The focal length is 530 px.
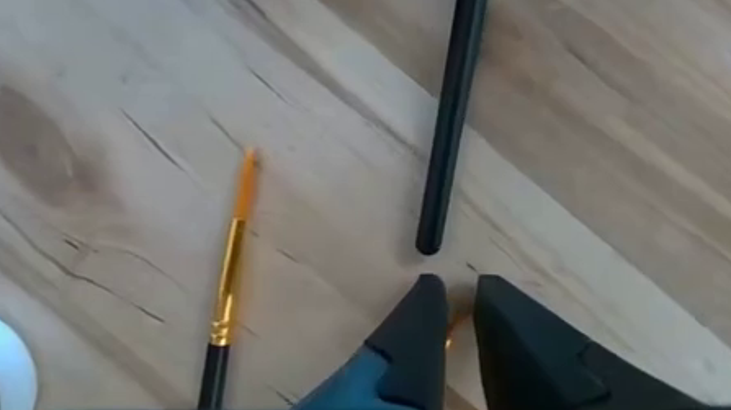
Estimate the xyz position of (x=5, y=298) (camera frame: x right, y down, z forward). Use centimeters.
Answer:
(-7.0, 1.8, 11.1)

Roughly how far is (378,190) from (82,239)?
0.06 metres

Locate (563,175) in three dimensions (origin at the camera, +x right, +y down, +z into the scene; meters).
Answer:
(0.036, -0.005, 0.092)

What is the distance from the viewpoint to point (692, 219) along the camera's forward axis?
9.0 cm

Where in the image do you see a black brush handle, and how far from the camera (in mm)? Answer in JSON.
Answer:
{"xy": [453, 80], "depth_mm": 90}

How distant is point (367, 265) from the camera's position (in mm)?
99

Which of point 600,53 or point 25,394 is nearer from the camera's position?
point 600,53

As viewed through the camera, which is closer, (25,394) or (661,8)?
(661,8)

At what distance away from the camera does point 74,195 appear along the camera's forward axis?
106 mm

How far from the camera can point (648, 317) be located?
0.306ft

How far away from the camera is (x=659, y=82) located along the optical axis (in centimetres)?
8.7

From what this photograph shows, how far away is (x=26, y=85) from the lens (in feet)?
0.34

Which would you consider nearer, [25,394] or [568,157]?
[568,157]

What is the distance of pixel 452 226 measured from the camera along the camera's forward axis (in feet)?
0.32

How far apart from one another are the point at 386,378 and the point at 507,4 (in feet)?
0.21

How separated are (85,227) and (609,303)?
100 mm

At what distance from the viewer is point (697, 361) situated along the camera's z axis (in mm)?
93
